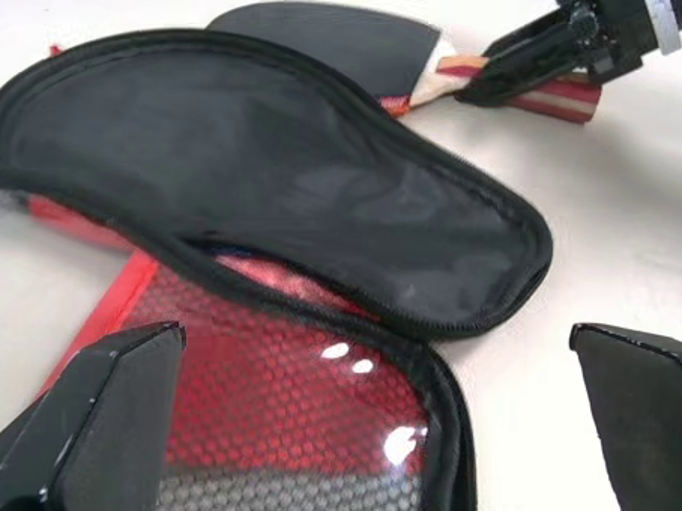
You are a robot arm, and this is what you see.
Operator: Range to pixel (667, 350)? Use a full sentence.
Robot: Pixel (667, 350) lies at roughly 3.0 inches from the camera.
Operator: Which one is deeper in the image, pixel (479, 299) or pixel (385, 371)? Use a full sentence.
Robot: From the camera's viewpoint, the farther of pixel (385, 371) and pixel (479, 299) is pixel (479, 299).
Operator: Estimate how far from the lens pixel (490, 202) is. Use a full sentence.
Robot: The distance between the lens and pixel (490, 202) is 10.7 inches.
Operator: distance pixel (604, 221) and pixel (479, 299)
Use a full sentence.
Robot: A string stretched from pixel (604, 221) to pixel (479, 299) would measure 4.0 inches.
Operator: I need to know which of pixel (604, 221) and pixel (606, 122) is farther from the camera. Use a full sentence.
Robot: Of pixel (604, 221) and pixel (606, 122), the more distant from the viewpoint is pixel (606, 122).
